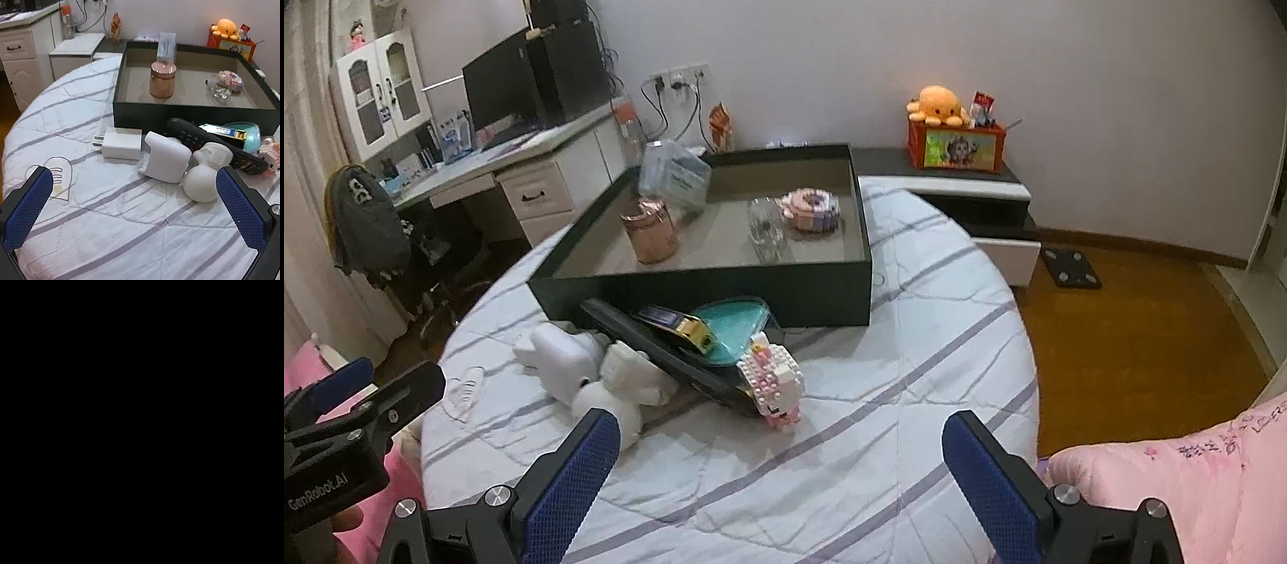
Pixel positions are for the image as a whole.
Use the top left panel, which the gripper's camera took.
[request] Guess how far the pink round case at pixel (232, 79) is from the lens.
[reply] 36.5cm
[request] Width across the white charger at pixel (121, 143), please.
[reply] 4.2cm
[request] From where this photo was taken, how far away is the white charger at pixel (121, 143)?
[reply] 24.7cm
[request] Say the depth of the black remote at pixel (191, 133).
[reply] 23.3cm
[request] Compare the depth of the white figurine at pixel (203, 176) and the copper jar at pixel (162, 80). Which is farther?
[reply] the copper jar
